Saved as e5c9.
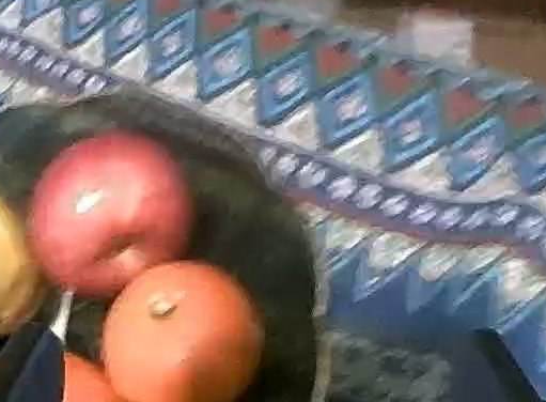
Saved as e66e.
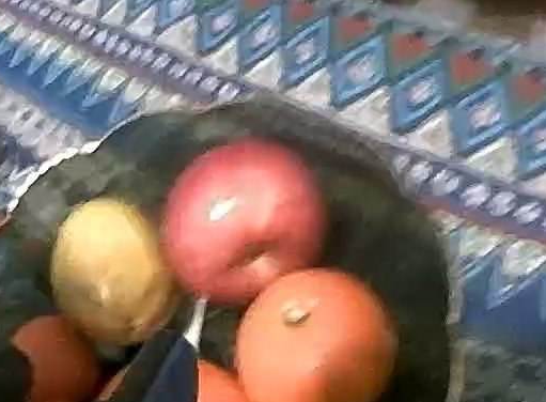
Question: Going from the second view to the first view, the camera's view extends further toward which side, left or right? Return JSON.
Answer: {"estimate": "right"}

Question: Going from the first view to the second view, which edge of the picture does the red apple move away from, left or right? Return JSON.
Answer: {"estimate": "left"}

